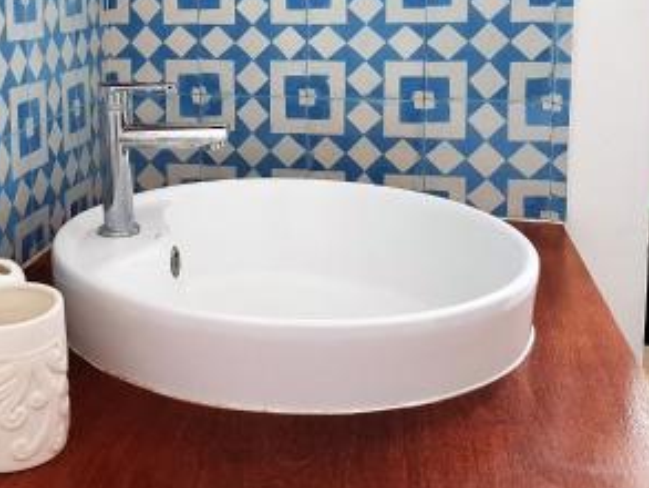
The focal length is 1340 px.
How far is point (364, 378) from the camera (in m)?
0.995
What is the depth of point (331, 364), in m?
0.989
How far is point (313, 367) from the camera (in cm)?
99.0
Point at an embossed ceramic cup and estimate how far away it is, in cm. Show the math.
Location: (7, 378)
Opposite edges: (5, 471), (9, 287)
Size in pixels = √((9 - 5)² + (471 - 287)²) = 184 px
Physical size ≈ 12.6 cm
Distance from the camera = focal length × physical size / size in pixels = 1340 × 12.6 / 184 = 91.8 cm
